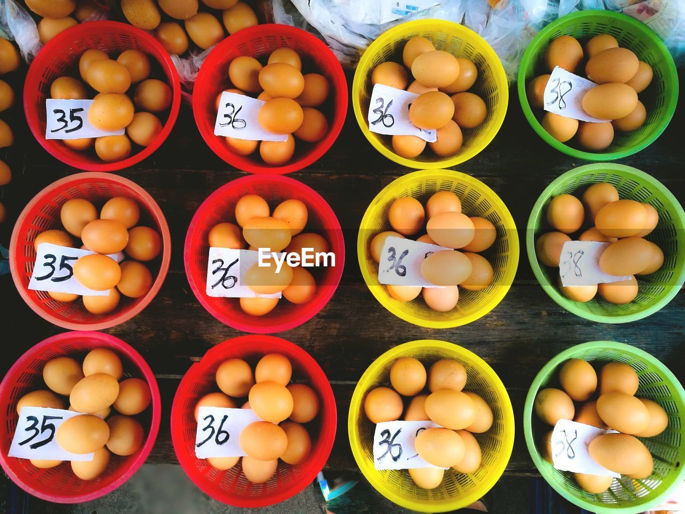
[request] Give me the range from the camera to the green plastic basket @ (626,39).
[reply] ~26.8 inches.
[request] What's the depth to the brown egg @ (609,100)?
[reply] ~24.4 inches.
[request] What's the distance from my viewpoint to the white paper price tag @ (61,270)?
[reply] ~24.1 inches.
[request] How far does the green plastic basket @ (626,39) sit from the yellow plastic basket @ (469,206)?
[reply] ~10.9 inches.
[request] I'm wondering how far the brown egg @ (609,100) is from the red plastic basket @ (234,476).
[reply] ~22.7 inches.
